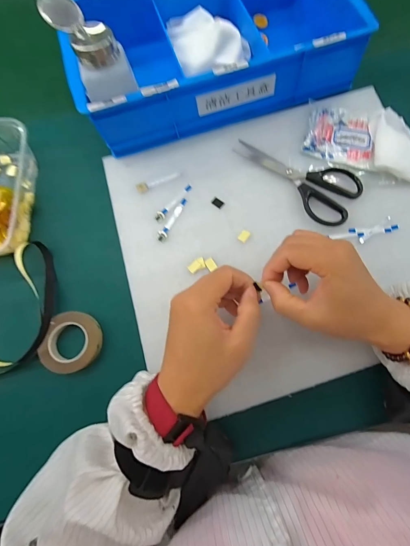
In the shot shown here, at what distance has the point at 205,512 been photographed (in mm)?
288

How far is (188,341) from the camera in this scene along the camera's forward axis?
25.9 cm

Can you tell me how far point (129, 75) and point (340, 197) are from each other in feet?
0.88

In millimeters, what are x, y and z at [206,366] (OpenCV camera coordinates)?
(3, 74, 262)

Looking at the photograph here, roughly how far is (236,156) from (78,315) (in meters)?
0.26

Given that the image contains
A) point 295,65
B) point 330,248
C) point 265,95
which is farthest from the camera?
point 265,95

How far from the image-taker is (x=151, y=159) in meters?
0.38

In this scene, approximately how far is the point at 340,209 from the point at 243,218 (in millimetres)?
116

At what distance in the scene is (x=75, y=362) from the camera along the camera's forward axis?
34.5cm

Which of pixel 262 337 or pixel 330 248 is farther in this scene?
pixel 262 337

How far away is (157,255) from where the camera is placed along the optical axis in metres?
0.36

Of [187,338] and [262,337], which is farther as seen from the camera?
[262,337]

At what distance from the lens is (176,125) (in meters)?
0.36

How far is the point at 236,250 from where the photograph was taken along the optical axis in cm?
35.3

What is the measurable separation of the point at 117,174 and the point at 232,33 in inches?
8.94

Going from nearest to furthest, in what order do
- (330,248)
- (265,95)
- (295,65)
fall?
(330,248) → (295,65) → (265,95)

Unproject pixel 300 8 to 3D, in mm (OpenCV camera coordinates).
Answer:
(146, -406, 405)

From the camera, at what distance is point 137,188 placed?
0.38 m

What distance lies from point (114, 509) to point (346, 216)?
345mm

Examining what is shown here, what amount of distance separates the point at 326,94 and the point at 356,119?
5.8 cm

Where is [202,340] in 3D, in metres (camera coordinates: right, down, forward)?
(0.000, 0.053, 0.257)

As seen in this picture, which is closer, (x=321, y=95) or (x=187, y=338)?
(x=187, y=338)

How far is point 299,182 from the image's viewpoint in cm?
35.0
